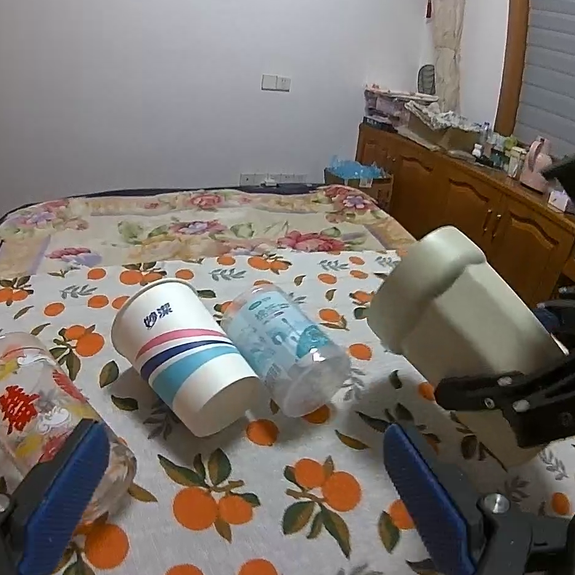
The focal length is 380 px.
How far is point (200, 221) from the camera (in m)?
1.16
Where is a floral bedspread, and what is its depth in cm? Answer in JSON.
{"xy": [53, 237], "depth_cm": 97.4}
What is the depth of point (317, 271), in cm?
41.0
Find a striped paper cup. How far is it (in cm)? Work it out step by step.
Position in the image: (163, 329)
Opposite edges: (134, 295), (238, 417)
Size in pixels = √((238 - 134)² + (417 - 295)²) = 160 px
Real size ≈ 10.1 cm
Distance from the camera = focal length · real size / size in pixels = 380 · 10.1 / 160 = 24.0 cm
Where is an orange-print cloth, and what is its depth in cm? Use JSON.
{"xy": [262, 568], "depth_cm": 16.5}
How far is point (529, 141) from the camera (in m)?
1.41
